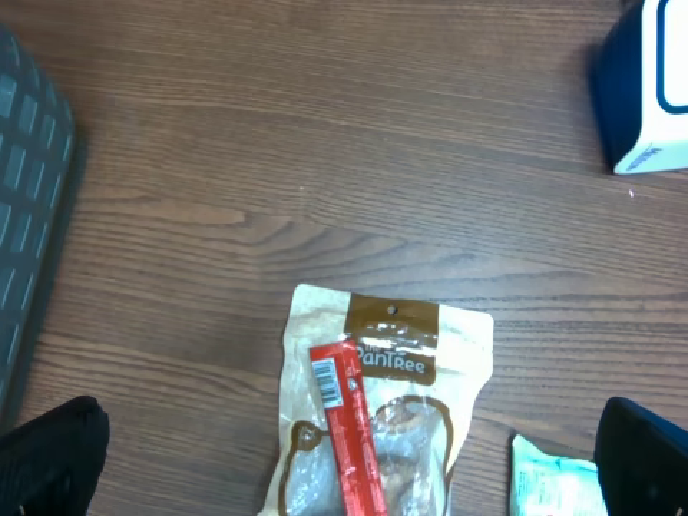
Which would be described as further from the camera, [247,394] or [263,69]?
[263,69]

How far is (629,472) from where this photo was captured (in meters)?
0.077

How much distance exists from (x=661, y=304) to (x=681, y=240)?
5.7 centimetres

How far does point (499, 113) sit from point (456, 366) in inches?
8.45

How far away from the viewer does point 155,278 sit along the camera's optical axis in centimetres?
36.6

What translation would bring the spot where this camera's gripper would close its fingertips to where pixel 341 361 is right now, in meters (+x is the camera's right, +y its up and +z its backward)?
(-0.001, -0.038, -0.230)

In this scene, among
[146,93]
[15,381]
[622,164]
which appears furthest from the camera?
[146,93]

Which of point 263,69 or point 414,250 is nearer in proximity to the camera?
point 414,250

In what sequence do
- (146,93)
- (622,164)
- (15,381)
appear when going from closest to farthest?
(15,381)
(622,164)
(146,93)

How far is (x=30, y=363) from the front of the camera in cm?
35.3

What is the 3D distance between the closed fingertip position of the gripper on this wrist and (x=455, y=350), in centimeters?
26.3

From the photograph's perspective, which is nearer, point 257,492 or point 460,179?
point 257,492

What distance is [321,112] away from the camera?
1.289ft

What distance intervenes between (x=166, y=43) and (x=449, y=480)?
42.4cm

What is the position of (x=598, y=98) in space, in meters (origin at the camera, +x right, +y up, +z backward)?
(0.217, 0.136, -0.393)

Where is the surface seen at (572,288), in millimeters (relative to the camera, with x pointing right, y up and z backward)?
(182, -25, -369)

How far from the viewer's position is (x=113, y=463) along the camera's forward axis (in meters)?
0.341

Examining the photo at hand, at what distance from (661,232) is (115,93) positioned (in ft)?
1.542

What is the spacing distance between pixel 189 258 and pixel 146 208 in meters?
0.055

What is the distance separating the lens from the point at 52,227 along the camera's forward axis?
1.086 ft

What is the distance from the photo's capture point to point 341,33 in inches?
16.00

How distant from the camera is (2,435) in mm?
330

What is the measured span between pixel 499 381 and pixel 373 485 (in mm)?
124

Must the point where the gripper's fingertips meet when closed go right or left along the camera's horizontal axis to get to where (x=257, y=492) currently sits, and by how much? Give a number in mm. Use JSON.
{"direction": "left", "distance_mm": 63}

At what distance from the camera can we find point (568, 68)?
1.320 feet

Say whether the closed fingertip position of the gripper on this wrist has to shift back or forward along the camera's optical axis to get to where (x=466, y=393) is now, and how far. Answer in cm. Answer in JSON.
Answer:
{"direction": "forward", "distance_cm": 24.4}

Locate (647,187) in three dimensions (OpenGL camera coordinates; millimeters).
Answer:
(253, 59, -384)
